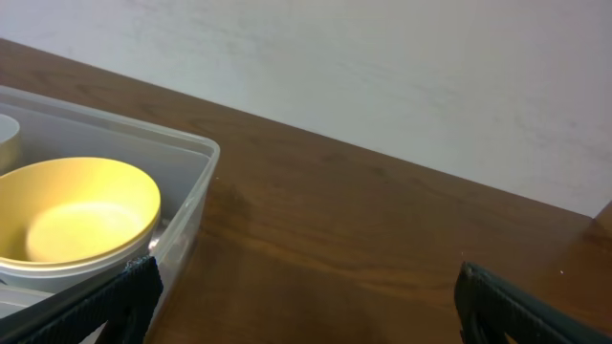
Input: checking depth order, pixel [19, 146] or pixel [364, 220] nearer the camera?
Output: pixel [19, 146]
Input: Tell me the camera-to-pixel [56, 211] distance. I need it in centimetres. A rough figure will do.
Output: 26
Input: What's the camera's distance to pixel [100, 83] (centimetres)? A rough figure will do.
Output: 56
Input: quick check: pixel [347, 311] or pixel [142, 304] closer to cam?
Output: pixel [142, 304]
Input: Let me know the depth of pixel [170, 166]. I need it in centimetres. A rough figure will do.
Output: 30
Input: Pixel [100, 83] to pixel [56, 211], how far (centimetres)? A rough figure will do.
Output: 38
